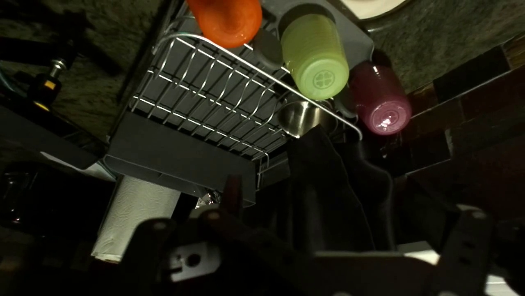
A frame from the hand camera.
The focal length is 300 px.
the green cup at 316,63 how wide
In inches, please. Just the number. 2.5
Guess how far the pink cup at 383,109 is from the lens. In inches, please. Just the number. 14.9
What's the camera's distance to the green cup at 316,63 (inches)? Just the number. 12.2
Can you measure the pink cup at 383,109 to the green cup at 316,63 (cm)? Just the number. 12.4
